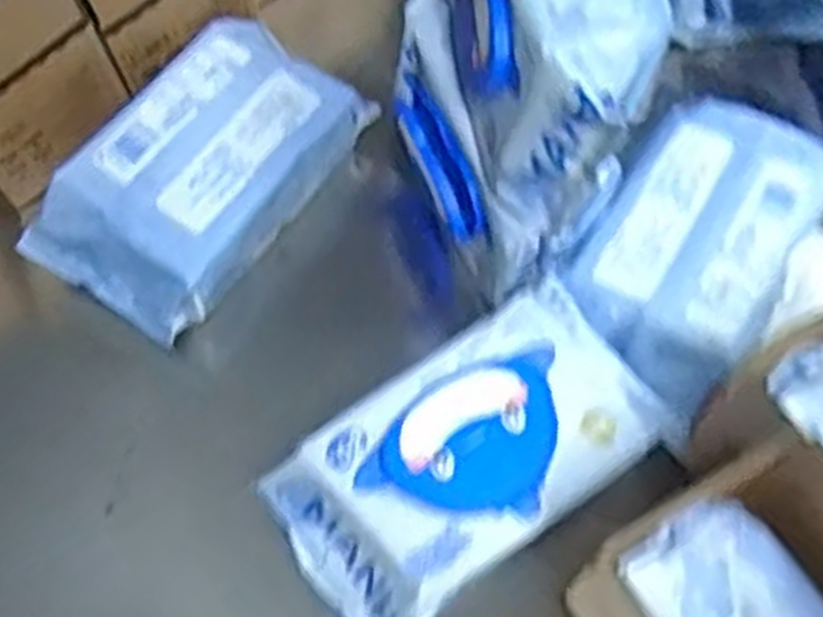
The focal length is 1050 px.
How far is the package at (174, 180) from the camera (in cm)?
62.1
